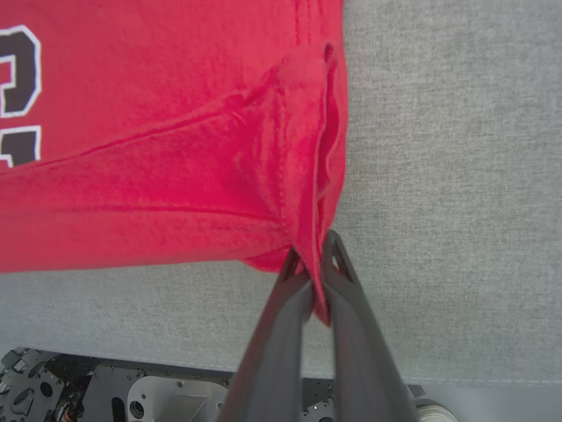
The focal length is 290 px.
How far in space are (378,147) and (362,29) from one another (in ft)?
0.16

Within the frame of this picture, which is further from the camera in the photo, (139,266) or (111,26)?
(139,266)

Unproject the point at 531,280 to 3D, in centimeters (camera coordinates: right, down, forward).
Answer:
(10.9, 3.1, 11.5)

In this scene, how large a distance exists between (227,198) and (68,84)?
0.309ft

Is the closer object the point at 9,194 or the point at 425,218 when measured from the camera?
the point at 425,218

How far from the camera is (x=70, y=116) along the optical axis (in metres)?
0.14

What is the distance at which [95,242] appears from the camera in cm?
15.0

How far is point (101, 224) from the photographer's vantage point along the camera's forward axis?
0.15 meters

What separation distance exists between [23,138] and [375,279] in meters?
0.19

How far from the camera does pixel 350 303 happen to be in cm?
6.9

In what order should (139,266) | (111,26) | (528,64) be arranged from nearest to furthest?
(528,64) → (111,26) → (139,266)

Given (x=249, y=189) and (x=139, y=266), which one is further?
(x=139, y=266)

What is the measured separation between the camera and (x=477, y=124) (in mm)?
109

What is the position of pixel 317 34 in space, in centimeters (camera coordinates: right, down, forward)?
(1.5, -7.0, 11.2)

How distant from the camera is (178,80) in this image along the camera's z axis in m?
0.13

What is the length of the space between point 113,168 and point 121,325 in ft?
0.29

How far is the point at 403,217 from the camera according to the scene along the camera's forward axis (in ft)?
0.40

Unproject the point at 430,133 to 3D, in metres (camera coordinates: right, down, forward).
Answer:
(0.062, -0.032, 0.113)

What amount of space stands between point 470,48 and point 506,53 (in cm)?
1.4

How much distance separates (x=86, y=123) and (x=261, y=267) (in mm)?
107

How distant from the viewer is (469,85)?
0.11 m

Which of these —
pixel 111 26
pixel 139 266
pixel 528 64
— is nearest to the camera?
pixel 528 64

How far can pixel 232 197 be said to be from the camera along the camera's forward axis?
0.424 ft
